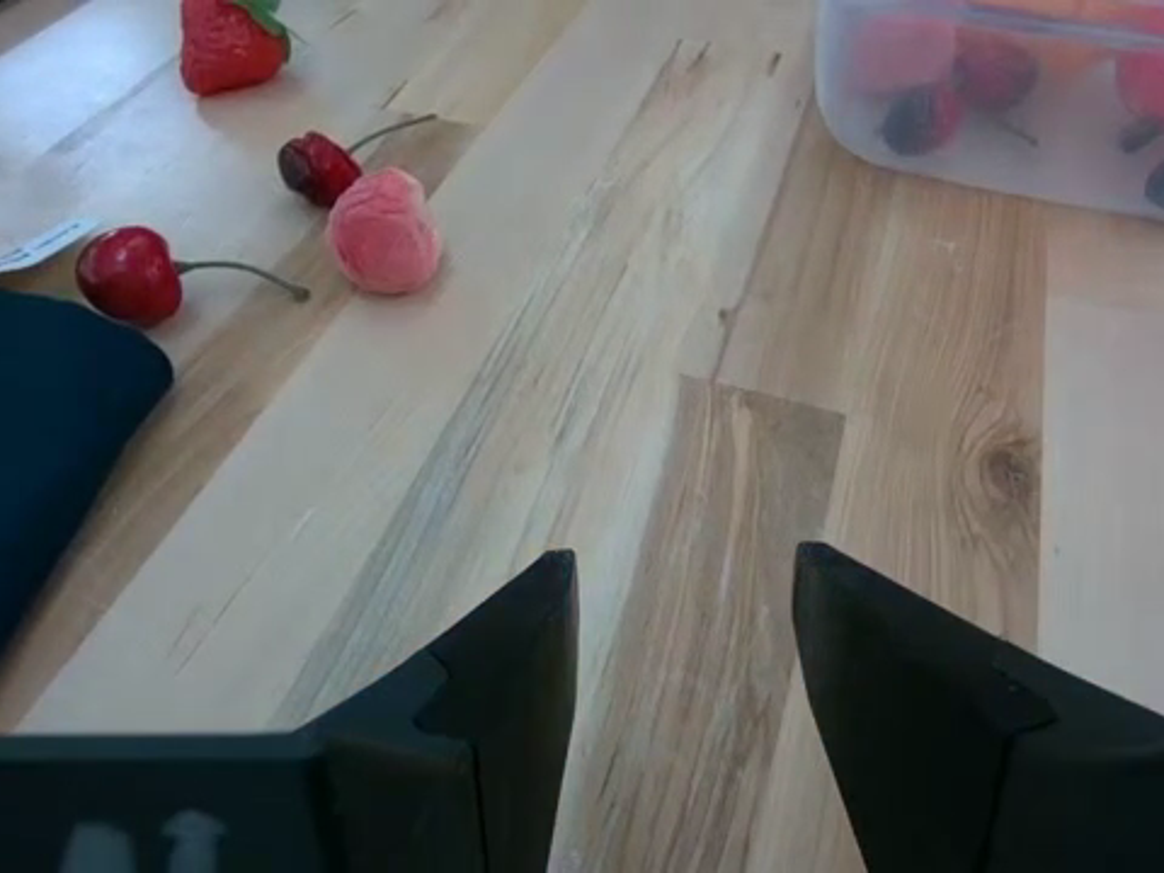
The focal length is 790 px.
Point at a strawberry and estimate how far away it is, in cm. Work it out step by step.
Position in the image: (231, 42)
Edge pixels: (180, 48), (289, 48)
Size in the image = 289 - 180 = 109 px
Physical size ≈ 3.5 cm
Distance = focal length × physical size / size in the image = 790 × 3.5 / 109 = 25.4 cm
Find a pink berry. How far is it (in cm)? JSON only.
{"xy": [386, 231], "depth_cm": 19.6}
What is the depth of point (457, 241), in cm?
22.4
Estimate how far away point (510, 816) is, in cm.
6.8
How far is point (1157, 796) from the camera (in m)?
0.044
